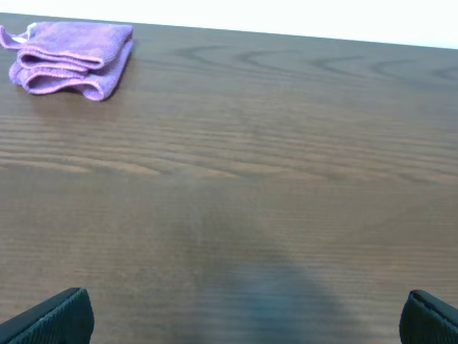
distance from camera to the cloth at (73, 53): 14.4 inches.
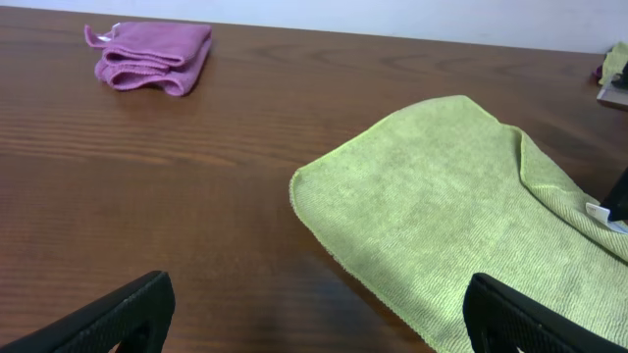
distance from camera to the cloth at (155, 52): 14.4 inches.
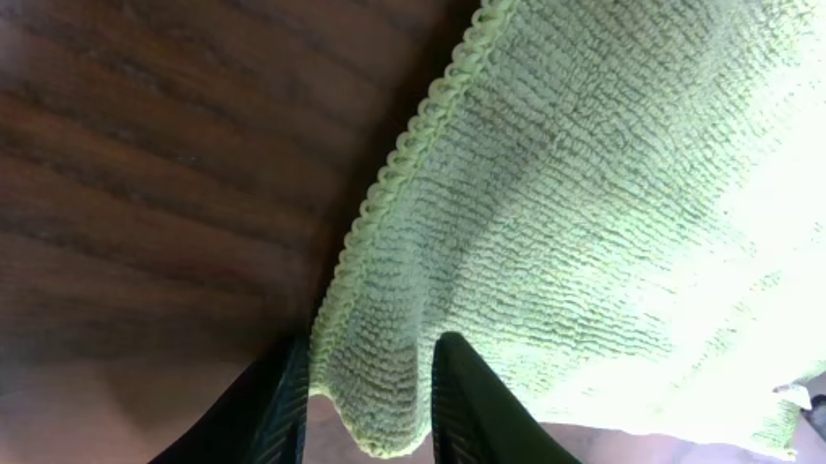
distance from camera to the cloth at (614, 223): 4.7 inches.
